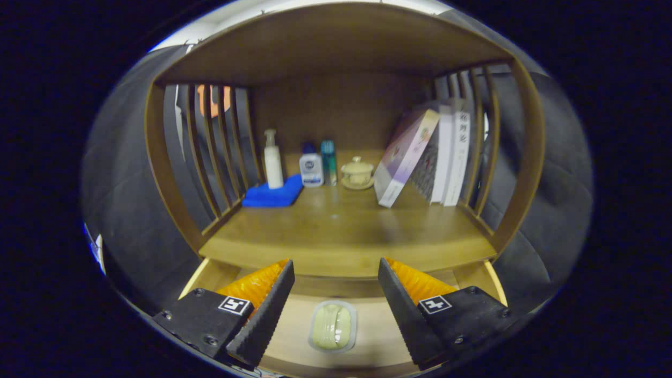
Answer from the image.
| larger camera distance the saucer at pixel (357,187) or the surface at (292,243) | saucer at pixel (357,187) |
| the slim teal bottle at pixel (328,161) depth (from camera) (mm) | 456 |
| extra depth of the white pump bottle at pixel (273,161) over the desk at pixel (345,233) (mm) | 161 |
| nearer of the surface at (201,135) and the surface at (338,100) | surface at (338,100) |
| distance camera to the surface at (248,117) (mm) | 408 |
